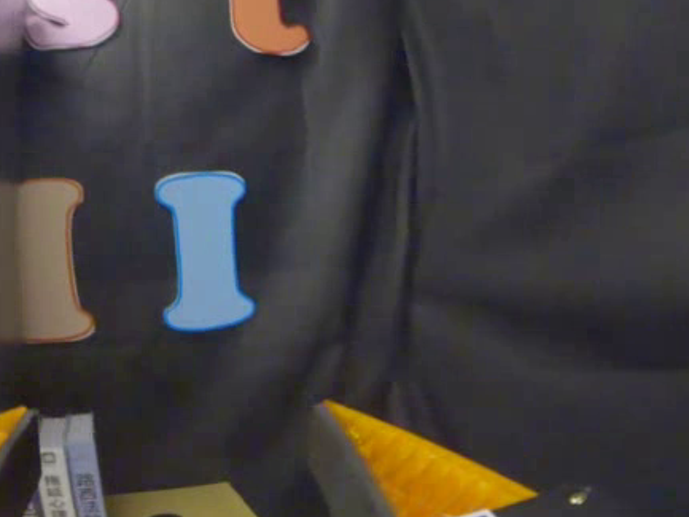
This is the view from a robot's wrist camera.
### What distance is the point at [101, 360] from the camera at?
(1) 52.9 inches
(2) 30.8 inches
(2)

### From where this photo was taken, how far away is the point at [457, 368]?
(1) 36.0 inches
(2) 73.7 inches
(1)

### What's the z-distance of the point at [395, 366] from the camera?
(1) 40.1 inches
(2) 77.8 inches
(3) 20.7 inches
(1)

